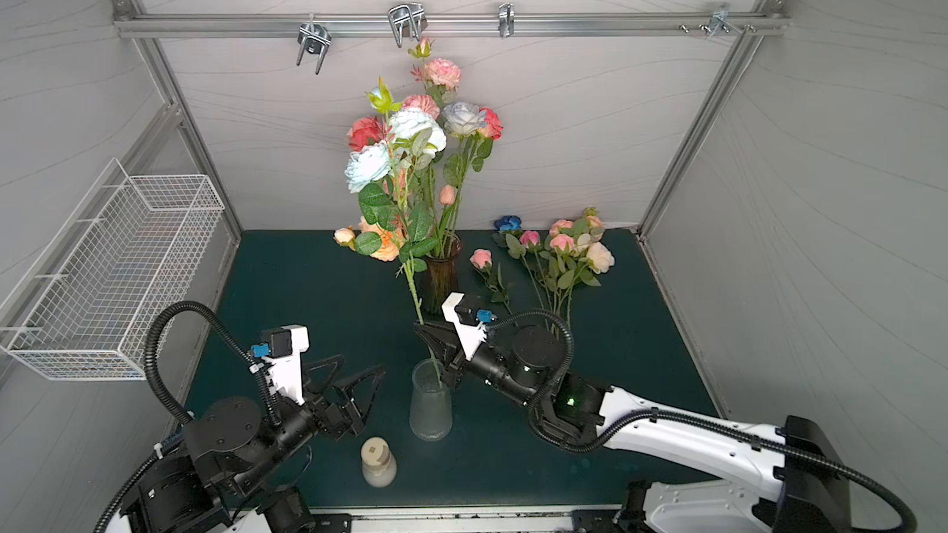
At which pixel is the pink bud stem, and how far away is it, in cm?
(446, 193), 90.2 cm
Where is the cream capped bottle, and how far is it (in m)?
(380, 465), 0.736 m
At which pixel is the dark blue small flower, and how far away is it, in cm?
(507, 222), 120.2 cm
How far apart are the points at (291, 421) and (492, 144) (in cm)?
69.6
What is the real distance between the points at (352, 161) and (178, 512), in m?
0.417
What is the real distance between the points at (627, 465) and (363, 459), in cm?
51.0
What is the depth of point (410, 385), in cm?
73.5
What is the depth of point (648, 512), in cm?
63.4
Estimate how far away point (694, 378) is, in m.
0.961
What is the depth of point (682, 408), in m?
0.502
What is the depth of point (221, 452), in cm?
40.4
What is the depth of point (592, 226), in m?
1.198
